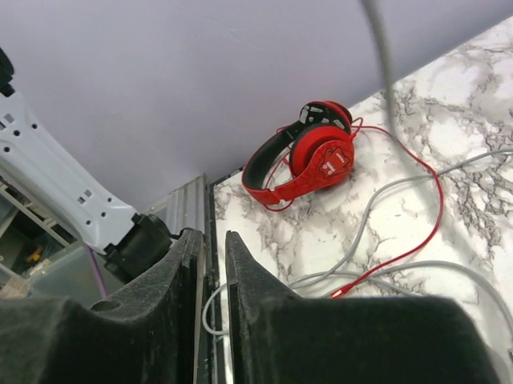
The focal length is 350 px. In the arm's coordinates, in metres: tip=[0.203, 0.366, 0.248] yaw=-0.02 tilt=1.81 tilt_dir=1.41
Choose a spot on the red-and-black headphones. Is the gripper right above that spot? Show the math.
Red-and-black headphones: at (321, 151)
Spot straight below the gripper: below the picture
Error right in the picture ≈ 0.056 m
Error up in the picture ≈ 0.288 m
Picture right, in the arm's axes = (cos(yaw), sin(yaw)) = (cos(-0.02), sin(-0.02)) = (1.000, -0.020)
Picture up, in the arm's axes = (-sin(yaw), cos(yaw)) = (0.020, 1.000)
Move = error right · picture right + error up · picture up = 0.056 · (1.000, -0.020) + 0.288 · (0.020, 1.000) = (0.062, 0.287) m
Target = tip + move = (0.203, 0.366) + (0.062, 0.287) = (0.265, 0.653) m
Length of the move = √(0.062² + 0.287²) = 0.294 m
Lined up (within 0.02 m)? 0.294 ≥ 0.02, so no
